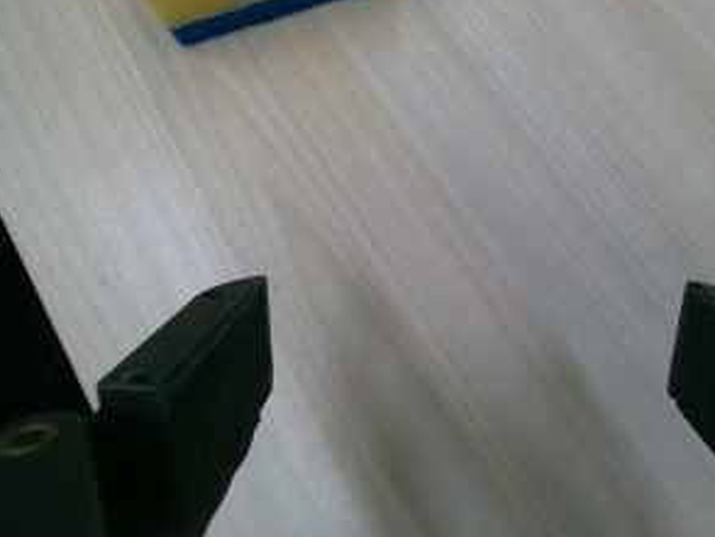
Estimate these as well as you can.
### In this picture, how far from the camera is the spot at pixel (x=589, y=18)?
14.4 centimetres from the camera.

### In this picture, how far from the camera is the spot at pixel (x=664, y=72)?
13.7 centimetres from the camera.

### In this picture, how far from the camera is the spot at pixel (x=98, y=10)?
17.1 centimetres from the camera.

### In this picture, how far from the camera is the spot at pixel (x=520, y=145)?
14.0 centimetres from the camera.

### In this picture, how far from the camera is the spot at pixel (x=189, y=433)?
6.9 centimetres from the camera.

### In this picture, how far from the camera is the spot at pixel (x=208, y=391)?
7.5 centimetres from the camera.

